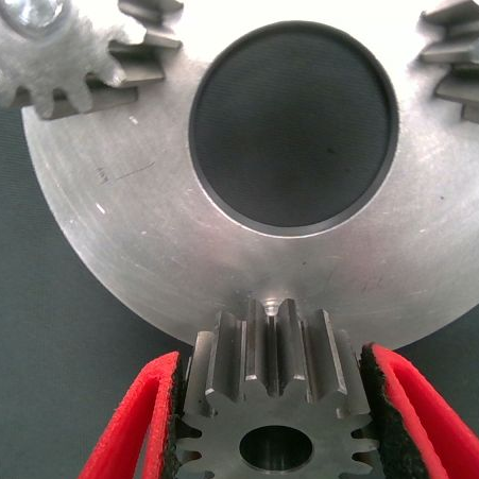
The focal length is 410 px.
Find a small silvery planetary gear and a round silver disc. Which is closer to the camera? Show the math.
Small silvery planetary gear: at (247, 420), depth ≈ 8.1 cm
Round silver disc: at (156, 212), depth ≈ 10.6 cm
Depths: 8.1 < 10.6
Closer: small silvery planetary gear
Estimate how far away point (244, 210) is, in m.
0.109
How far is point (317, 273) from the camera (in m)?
0.110
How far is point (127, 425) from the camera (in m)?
0.073
